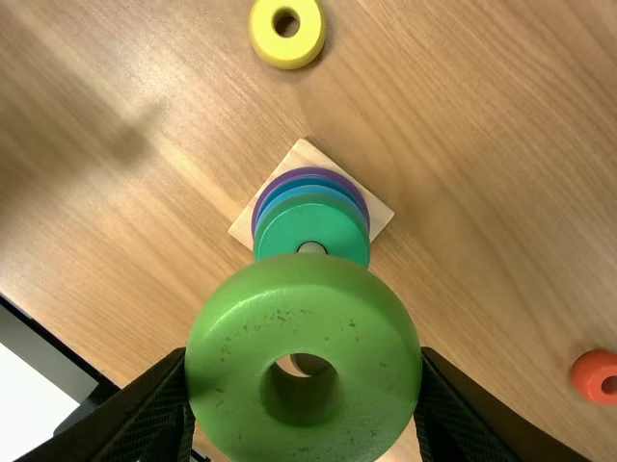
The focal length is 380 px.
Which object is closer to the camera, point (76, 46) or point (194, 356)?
point (194, 356)

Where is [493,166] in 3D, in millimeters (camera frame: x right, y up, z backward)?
(138, 48, -269)

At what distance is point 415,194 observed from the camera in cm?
27.5

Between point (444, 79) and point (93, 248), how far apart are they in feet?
0.934

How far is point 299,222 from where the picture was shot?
0.585ft

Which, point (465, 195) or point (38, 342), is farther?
point (38, 342)

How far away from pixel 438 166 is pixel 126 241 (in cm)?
23.8

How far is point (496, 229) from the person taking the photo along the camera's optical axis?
0.922 feet

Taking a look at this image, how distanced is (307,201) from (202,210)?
124 millimetres

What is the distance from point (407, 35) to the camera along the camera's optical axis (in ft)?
0.813

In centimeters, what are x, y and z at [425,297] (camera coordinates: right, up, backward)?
(9.7, -5.1, -29.5)

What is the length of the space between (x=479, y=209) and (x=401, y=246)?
0.209 ft

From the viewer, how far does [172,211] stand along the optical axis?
0.277 meters

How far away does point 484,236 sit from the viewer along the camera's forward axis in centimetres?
28.2

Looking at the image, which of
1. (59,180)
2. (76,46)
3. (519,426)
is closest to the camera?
(519,426)

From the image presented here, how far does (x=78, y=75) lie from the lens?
10.01 inches

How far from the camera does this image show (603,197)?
27.5cm
